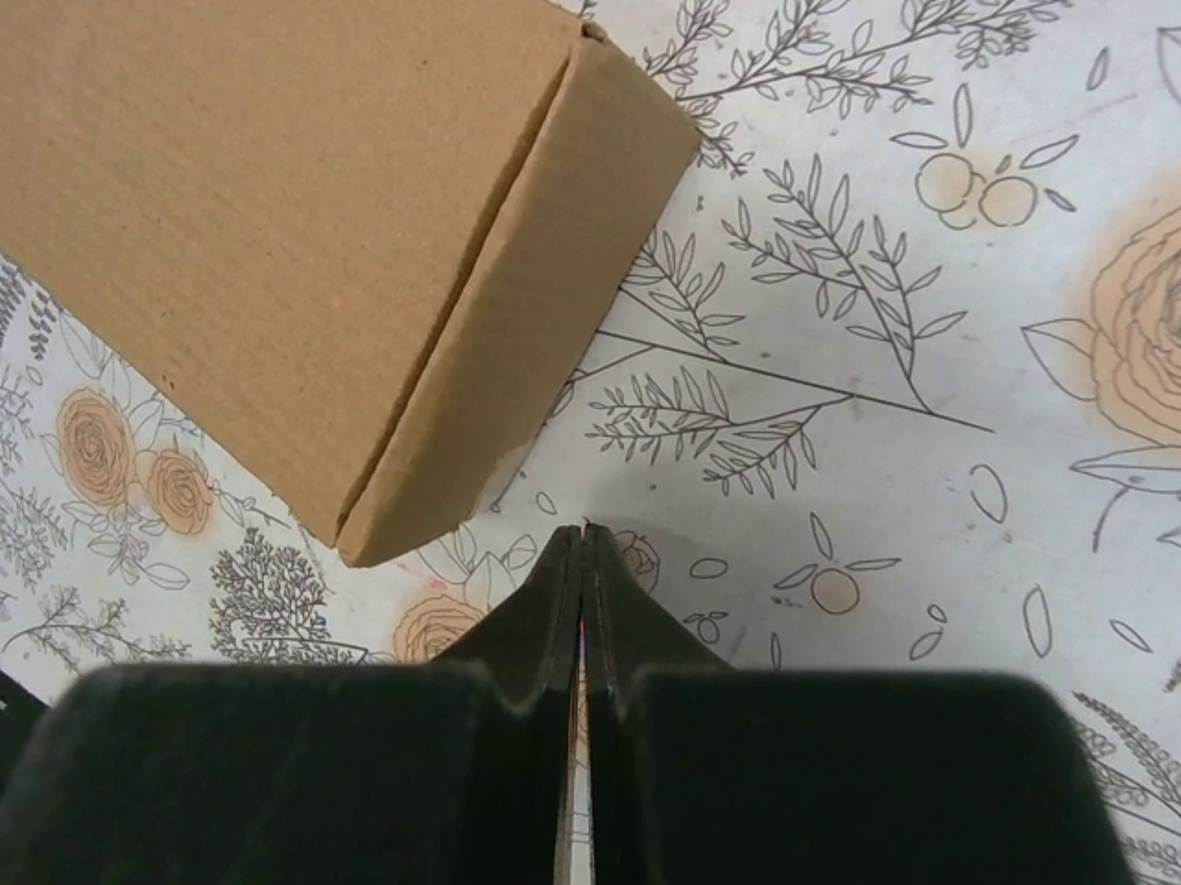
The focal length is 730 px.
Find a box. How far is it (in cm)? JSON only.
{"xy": [355, 222], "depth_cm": 11.4}
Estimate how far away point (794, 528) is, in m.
0.14
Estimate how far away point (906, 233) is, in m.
0.13
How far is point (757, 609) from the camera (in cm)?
14.9
